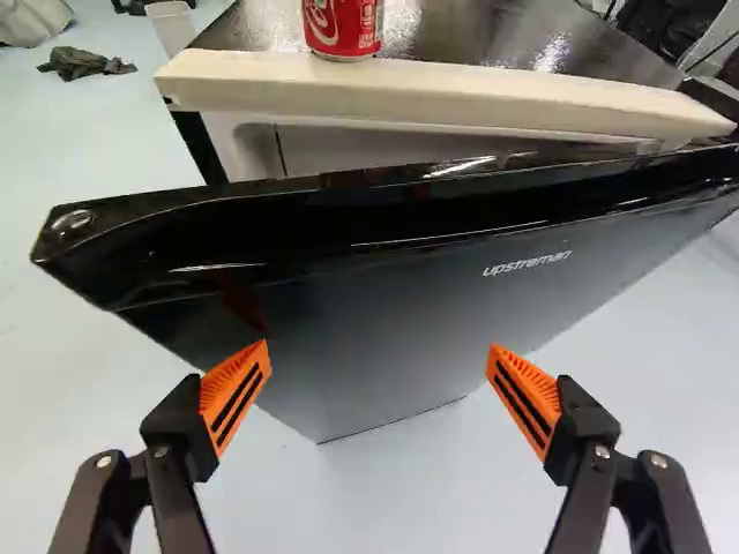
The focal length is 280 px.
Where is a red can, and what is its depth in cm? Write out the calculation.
Position in the image: (342, 28)
Edges: (305, 30), (380, 30)
Size in pixels = 380 - 305 = 75 px
Real size ≈ 5.3 cm
Depth = focal length * real size / size in pixels = 280 * 5.3 / 75 = 19.8 cm
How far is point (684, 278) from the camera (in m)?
1.221
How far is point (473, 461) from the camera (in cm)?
76.5
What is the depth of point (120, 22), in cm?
254.1
